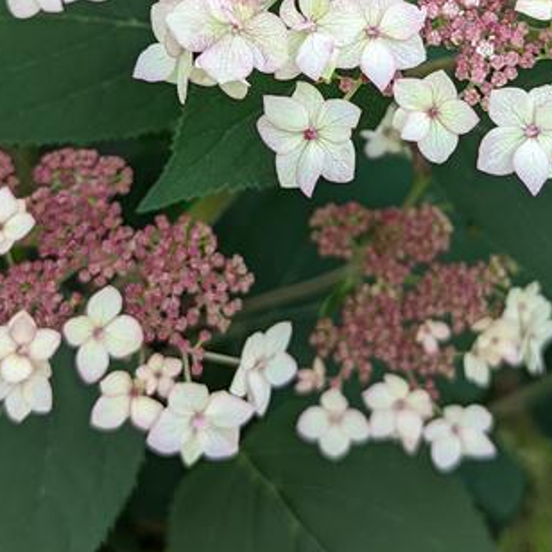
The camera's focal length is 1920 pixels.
Operator: what depth is the white sterile floret at (264, 366) at
Measure in cm. Roughly is fine.
Robot: Somewhere near 35 centimeters.
